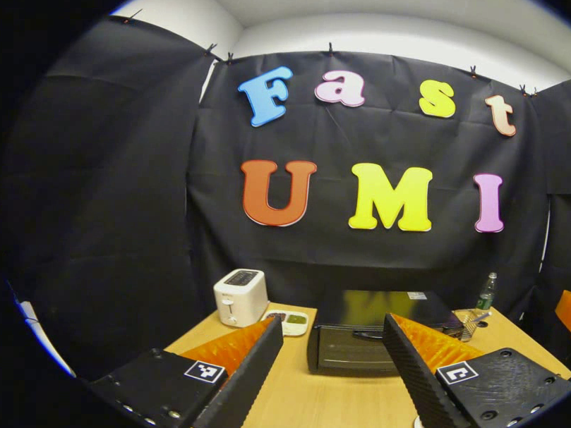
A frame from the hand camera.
Prompt: Range to the spot at (416, 157)?
Options: 7483 mm | 3514 mm | 775 mm | 1650 mm
Response: 775 mm

Prompt: closer to camera: the spot at (428, 314) or the spot at (167, 247)?
Options: the spot at (167, 247) | the spot at (428, 314)
Response: the spot at (428, 314)

Prompt: How far off is the spot at (401, 228) from whoever took this picture?
Options: 3125 mm | 1571 mm | 789 mm | 397 mm
Response: 789 mm

Prompt: Report the depth value at the spot at (296, 106).
Options: 1833 mm | 842 mm | 387 mm
Response: 842 mm

